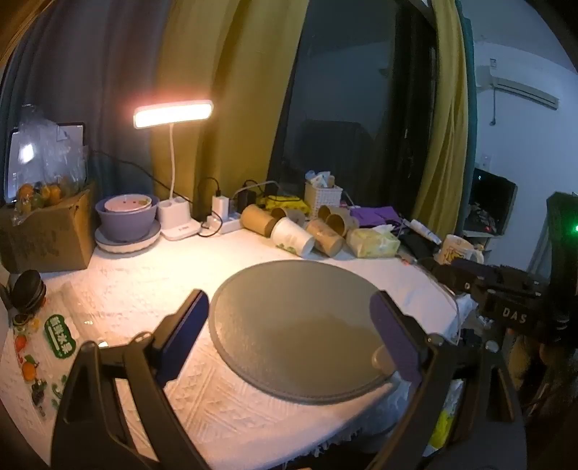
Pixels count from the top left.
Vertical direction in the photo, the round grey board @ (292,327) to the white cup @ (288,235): up.
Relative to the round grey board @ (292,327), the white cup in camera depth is farther.
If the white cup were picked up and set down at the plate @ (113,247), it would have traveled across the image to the left.
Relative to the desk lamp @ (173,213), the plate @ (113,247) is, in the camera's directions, 7.9 cm left, 7.9 cm down and 14.2 cm back.
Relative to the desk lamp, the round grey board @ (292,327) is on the right in the image.
